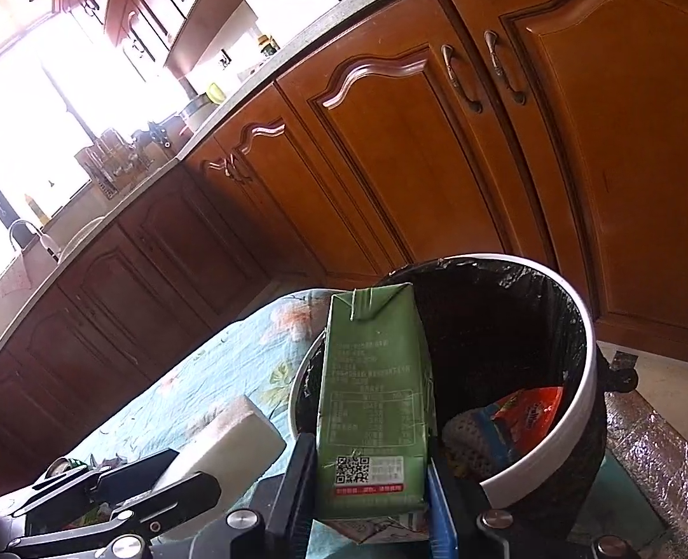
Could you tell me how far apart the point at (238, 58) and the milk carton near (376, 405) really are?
The distance separating the point at (238, 58) and the milk carton near (376, 405) is roughly 2.013 m.
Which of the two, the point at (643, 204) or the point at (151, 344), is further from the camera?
Ranking the point at (643, 204) and the point at (151, 344) by depth, the farther comes out as the point at (151, 344).
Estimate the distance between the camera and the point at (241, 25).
In this image, the depth of the point at (241, 25) is roughly 1.491 m.
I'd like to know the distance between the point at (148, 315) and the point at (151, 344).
Straight-line distance, the point at (148, 315) to the point at (151, 344): 0.122 m.
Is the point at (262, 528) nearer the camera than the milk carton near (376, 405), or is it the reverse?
In this photo, of the point at (262, 528) and the milk carton near (376, 405), the one closer to the camera is the point at (262, 528).
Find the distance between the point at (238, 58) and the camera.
The distance from the camera to the point at (238, 58) is 1.679 m.
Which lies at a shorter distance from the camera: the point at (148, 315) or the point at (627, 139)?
Between the point at (148, 315) and the point at (627, 139), the one more in the foreground is the point at (627, 139).
